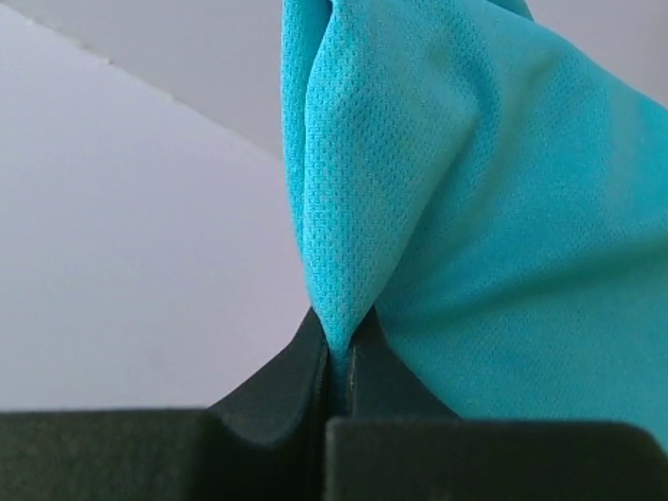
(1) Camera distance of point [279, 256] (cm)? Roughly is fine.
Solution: Around 49 cm
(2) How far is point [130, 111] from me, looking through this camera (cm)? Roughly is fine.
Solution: Around 44 cm
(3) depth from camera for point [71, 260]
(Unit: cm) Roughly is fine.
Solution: Around 39 cm
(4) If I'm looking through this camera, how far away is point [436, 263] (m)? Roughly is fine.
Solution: Around 0.13 m
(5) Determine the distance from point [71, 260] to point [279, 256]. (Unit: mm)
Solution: Around 165 mm
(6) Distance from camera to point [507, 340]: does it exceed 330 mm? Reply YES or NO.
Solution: NO
